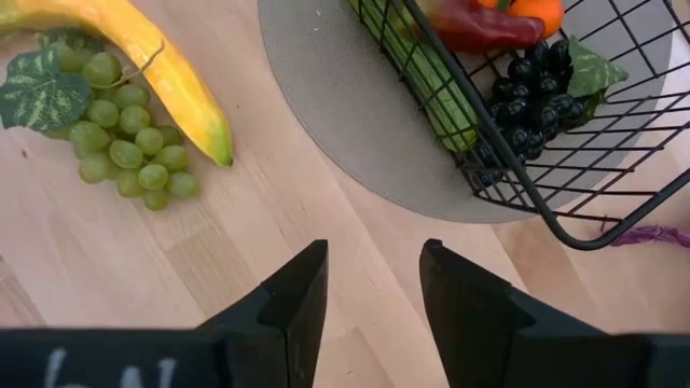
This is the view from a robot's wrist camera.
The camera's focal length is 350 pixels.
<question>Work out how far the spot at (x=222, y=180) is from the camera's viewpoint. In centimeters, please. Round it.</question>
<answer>27</answer>
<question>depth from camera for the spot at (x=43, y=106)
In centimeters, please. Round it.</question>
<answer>20</answer>
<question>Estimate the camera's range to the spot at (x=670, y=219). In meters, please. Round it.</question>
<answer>0.32</answer>
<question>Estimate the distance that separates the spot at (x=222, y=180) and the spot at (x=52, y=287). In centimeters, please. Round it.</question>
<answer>14</answer>
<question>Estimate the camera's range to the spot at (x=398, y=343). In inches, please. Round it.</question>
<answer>11</answer>
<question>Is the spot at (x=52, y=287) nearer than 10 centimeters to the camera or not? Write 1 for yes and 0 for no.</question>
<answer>0</answer>
